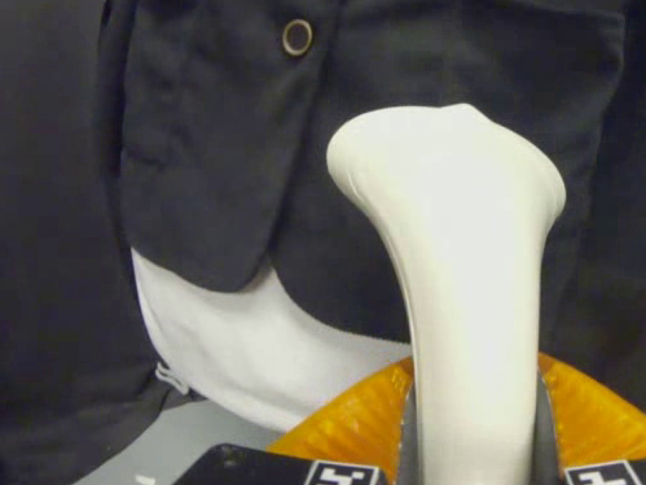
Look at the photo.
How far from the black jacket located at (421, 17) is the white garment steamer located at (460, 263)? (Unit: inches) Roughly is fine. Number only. 6
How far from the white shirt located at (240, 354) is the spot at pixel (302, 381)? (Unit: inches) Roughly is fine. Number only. 2
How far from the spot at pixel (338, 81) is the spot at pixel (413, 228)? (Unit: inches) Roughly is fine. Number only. 5
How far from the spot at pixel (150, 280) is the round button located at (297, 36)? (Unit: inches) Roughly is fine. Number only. 10
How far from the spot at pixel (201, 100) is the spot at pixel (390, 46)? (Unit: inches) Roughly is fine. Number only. 5
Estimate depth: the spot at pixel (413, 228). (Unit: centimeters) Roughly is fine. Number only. 13
